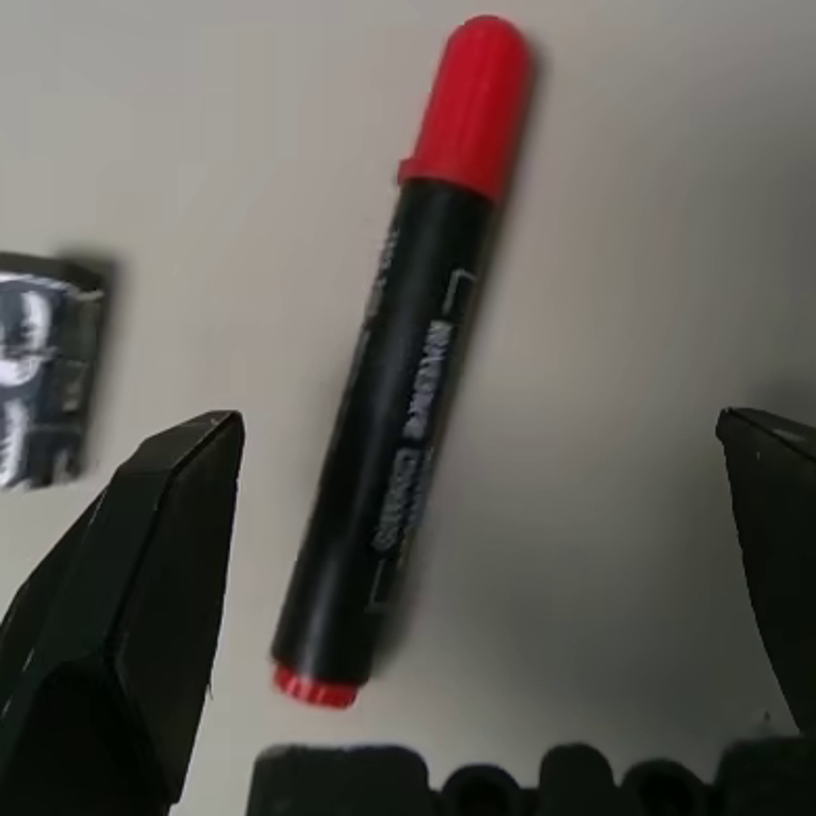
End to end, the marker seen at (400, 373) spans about 0.125 meters.
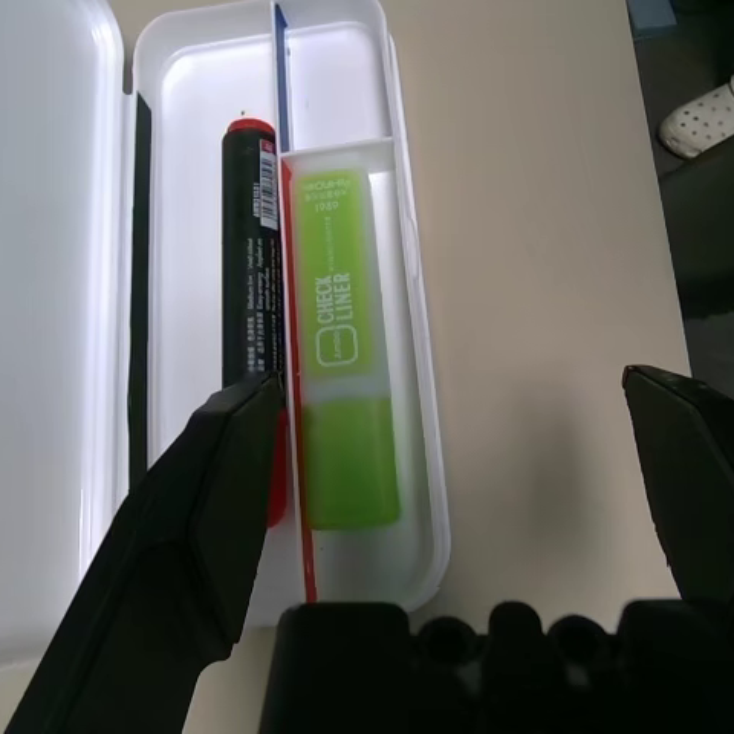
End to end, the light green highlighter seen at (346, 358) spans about 0.104 meters.
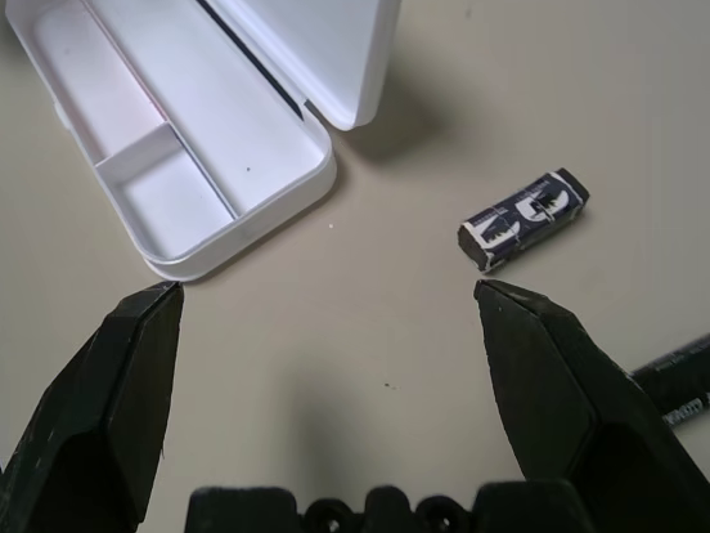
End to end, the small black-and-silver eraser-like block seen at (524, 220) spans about 0.046 meters.
